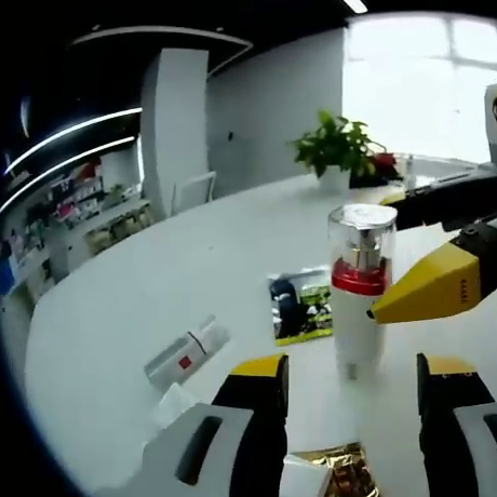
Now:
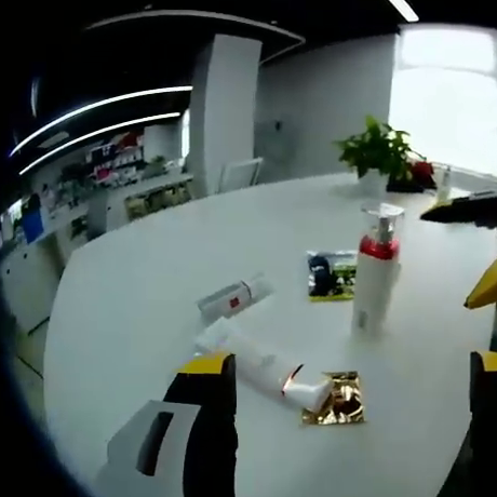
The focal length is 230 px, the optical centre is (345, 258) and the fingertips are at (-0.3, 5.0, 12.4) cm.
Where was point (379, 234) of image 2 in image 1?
[362, 256]
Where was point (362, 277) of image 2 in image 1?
[342, 309]
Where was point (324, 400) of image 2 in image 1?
[325, 489]
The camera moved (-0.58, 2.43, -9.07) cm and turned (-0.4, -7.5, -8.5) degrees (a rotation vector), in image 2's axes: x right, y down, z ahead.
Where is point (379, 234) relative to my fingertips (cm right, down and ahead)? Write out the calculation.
In image 1: (362, 256)
Lens distortion: small
With the camera's turn undone = (362, 256) rotated by (0.4, 7.5, 8.5) degrees = (393, 259)
Shift in y = 259 − 234 = 25 px
Pixels from centre = 259 − 258 = 1 px
Depth = (focal length × move down − pixels from centre × move ahead) ÷ shift = (230 × 2.43 − 1 × (-9.07)) ÷ 25 = (558.9 − (-9.07)) ÷ 25 = 567.97 ÷ 25 = 22.7 cm
Right of the camera = (x − centre x) × depth ÷ focal length = (379 − 345) × 22.7 ÷ 230 = 3.4 cm
Down from the camera = (y − centre y) × depth ÷ focal length = (234 − 258) × 22.7 ÷ 230 = -2.4 cm
Offset = (right, down, depth) − fingertips = (3.4, -2.4, 22.7) − (-0.3, 5.0, 12.4) = (3.7, -7.4, 10.3) cm
Between the fingers? no
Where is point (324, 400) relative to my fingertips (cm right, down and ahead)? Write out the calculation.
In image 1: (325, 489)
Lens distortion: too large to triangulate
Estimated depth ≈ 19.1 cm
Right of the camera ≈ -2.0 cm
Down from the camera ≈ 13.7 cm
Offset = (right, down, depth) − fingertips = (-2.0, 13.7, 19.1) − (-0.3, 5.0, 12.4) = (-1.7, 8.7, 6.7) cm
Between the fingers? no
